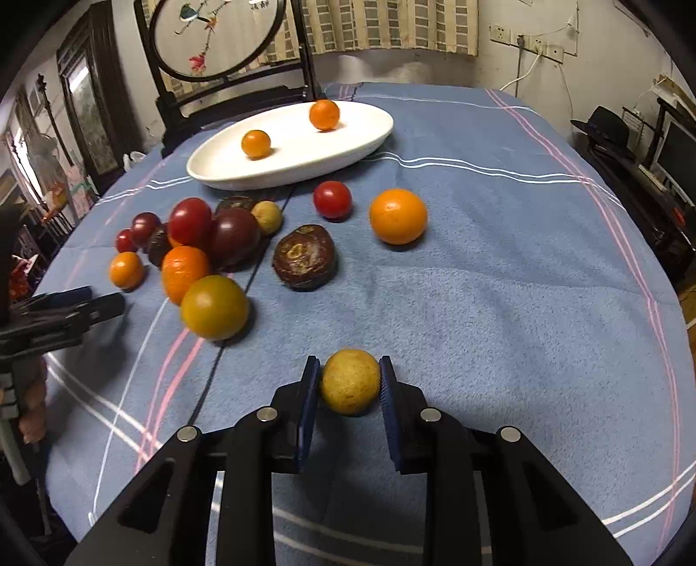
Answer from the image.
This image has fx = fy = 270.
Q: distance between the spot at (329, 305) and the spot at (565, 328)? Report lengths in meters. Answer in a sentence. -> The actual distance between the spot at (329, 305) and the spot at (565, 328) is close to 0.146 m.
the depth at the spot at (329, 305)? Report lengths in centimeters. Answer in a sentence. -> The estimated depth of the spot at (329, 305) from the camera is 15.6 cm.
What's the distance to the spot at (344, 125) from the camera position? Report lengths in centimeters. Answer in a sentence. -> The spot at (344, 125) lies at roughly 31.6 cm from the camera.
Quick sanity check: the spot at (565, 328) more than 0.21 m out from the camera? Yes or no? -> no
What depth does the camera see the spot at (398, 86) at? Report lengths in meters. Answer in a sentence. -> The spot at (398, 86) lies at roughly 0.487 m from the camera.
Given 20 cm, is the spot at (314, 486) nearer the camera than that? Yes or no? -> yes
